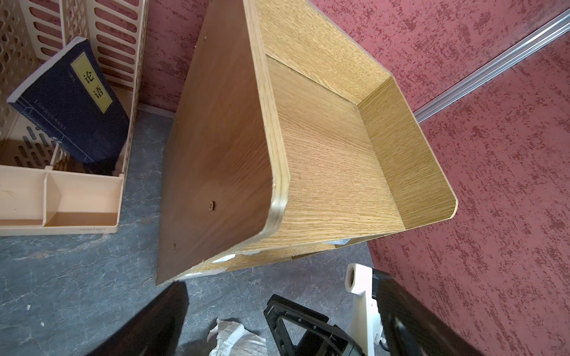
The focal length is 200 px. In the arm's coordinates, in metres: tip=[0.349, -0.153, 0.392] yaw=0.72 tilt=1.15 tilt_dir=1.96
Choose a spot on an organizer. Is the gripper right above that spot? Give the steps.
Organizer: pixel (56, 199)
Going straight down, the gripper lands at: (158, 309)
Gap right in the image ≈ -0.187 m
Gap up in the image ≈ 0.133 m
Image right, in the arm's axes = (cos(yaw), sin(yaw)) = (cos(0.72), sin(0.72)) = (0.752, 0.659)
Image up, in the arm's axes = (-sin(yaw), cos(yaw)) = (-0.659, 0.752)
Move = gap right * image right + gap up * image up = -0.187 * (0.752, 0.659) + 0.133 * (-0.659, 0.752) = (-0.228, -0.023) m
Goal = tip + move = (0.349, -0.153) + (-0.228, -0.023) = (0.121, -0.176) m
Length of the move = sqrt((-0.228)^2 + (-0.023)^2) = 0.229 m
Lined up (within 0.02 m)? 0.229 >= 0.02, so no
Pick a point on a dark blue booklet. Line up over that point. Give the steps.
Dark blue booklet: pixel (66, 98)
Going straight down, the gripper lands at: (158, 309)
Gap right in the image ≈ -0.207 m
Gap up in the image ≈ 0.233 m
Image right, in the arm's axes = (cos(yaw), sin(yaw)) = (cos(0.72), sin(0.72)) = (0.752, 0.659)
Image up, in the arm's axes = (-sin(yaw), cos(yaw)) = (-0.659, 0.752)
Move = gap right * image right + gap up * image up = -0.207 * (0.752, 0.659) + 0.233 * (-0.659, 0.752) = (-0.309, 0.039) m
Goal = tip + move = (0.349, -0.153) + (-0.309, 0.039) = (0.040, -0.114) m
Length of the move = sqrt((-0.309)^2 + 0.039^2) = 0.311 m
Lined up before moving (within 0.02 m)? 0.311 >= 0.02, so no
